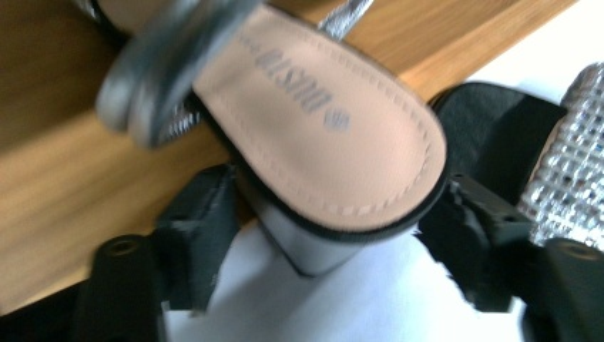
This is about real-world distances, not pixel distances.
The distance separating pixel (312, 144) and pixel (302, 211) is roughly 2.0 centimeters.
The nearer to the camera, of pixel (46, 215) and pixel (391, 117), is pixel (391, 117).
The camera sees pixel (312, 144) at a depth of 8.5 centimeters.
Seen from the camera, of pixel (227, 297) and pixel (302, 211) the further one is pixel (227, 297).
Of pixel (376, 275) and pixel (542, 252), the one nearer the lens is pixel (542, 252).
